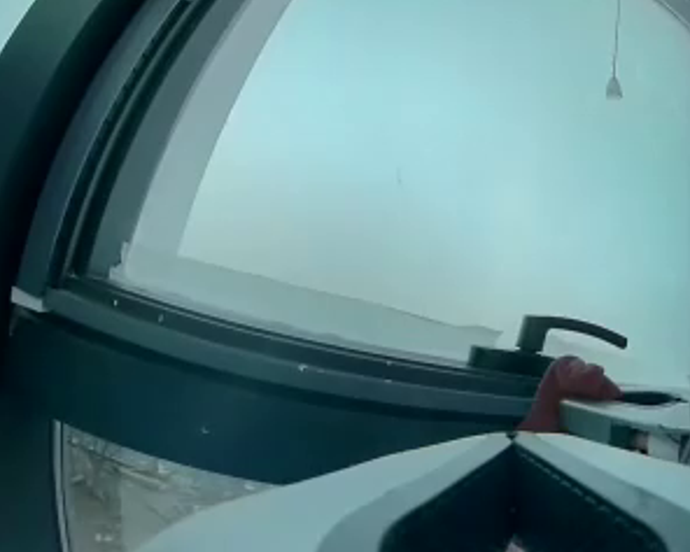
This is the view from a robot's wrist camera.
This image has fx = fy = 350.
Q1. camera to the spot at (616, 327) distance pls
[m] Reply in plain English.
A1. Maybe 0.336 metres.

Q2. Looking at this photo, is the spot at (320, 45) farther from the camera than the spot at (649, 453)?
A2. Yep

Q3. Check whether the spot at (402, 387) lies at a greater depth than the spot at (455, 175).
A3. Nope

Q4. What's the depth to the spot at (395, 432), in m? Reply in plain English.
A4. 0.257 metres.

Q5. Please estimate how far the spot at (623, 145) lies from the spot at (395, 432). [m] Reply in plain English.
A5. Around 0.457 metres, point to point.

